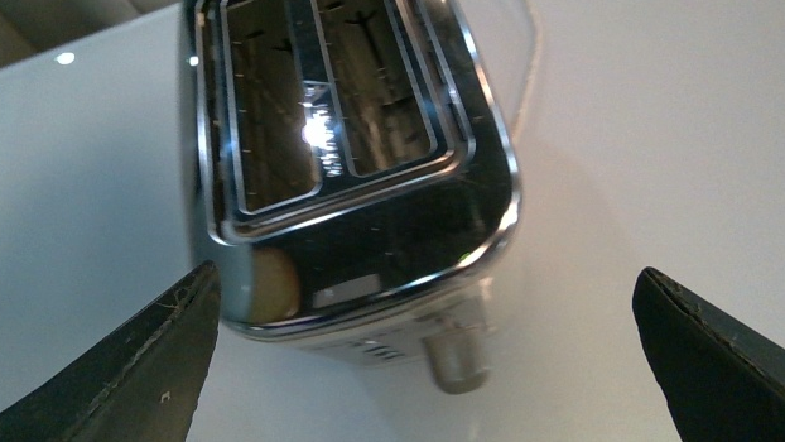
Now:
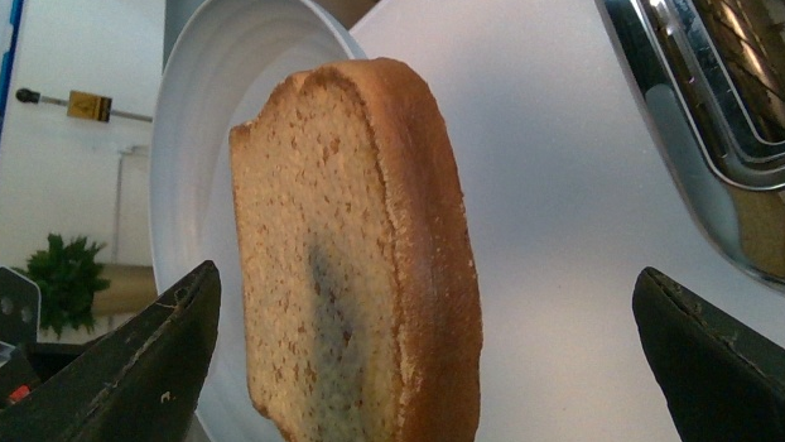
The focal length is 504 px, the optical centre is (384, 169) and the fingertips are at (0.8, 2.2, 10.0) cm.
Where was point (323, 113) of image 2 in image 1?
out of view
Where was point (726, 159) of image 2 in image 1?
[223, 224]
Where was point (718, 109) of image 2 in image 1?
[229, 186]
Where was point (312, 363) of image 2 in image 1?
out of view
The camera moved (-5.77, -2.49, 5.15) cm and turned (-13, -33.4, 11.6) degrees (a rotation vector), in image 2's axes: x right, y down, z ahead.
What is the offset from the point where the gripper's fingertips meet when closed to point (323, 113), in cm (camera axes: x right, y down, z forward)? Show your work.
In image 1: out of view, so can't triangulate
Depth ≈ 12.8 cm
Right of the camera = (x - centre x) * depth / focal length = (323 - 384) * 12.8 / 504 = -1.5 cm
Down from the camera = (y - centre y) * depth / focal length = (113 - 169) * 12.8 / 504 = -1.4 cm
From the fingertips = (right, down, depth) - fingertips = (-1.5, -1.4, 12.8) - (0.8, 2.2, 10.0) = (-2.3, -3.6, 2.8) cm
Between the fingers? no
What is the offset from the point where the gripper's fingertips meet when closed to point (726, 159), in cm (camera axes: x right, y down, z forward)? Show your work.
In image 1: (223, 224)
Lens distortion: small
Without the rotation = (223, 224) rotated by (13, 33.4, -11.6) degrees = (527, 107)
Disparity in x = 527 - 726 = -199 px
Pixels from centre = 527 - 384 = 143 px
Depth = (focal length * move right - pixels from centre * move ahead) / disparity = (504 * (-5.77) - 143 * 5.15) / (-199) = (-2908.08 - 736.45) / (-199) = -3644.53 / (-199) = 18.3 cm
Right of the camera ≈ 12.6 cm
Down from the camera ≈ -0.4 cm
From the fingertips = (right, down, depth) - fingertips = (12.6, -0.4, 18.3) - (0.8, 2.2, 10.0) = (11.8, -2.6, 8.3) cm
Between the fingers? no
